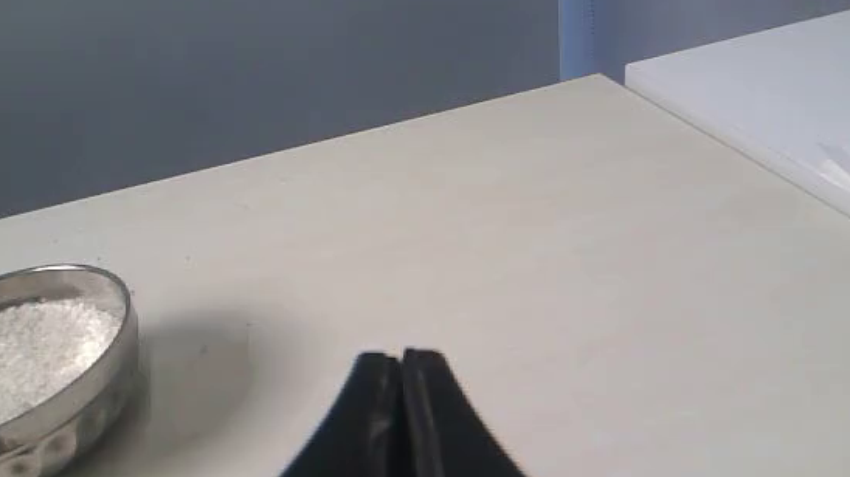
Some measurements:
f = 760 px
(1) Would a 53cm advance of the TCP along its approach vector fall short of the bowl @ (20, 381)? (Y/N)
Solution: N
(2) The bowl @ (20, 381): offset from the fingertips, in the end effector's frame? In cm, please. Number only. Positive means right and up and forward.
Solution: (-19.4, -15.3, 24.0)
